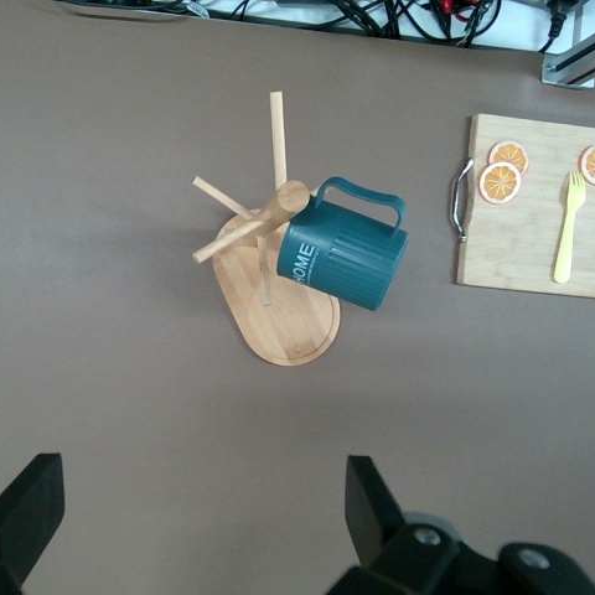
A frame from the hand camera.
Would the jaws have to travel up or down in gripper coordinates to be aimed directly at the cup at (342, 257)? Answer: For pointing at the cup at (342, 257), the required vertical shift in the gripper's frame is up.
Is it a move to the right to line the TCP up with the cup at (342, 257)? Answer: Yes.
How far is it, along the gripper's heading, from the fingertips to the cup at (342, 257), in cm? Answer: The fingertips would draw even with the cup at (342, 257) after a forward move of 25.1 centimetres.
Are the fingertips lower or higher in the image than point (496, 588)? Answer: In the image, the fingertips appear higher than point (496, 588).
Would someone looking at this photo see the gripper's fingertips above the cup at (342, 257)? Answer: No.
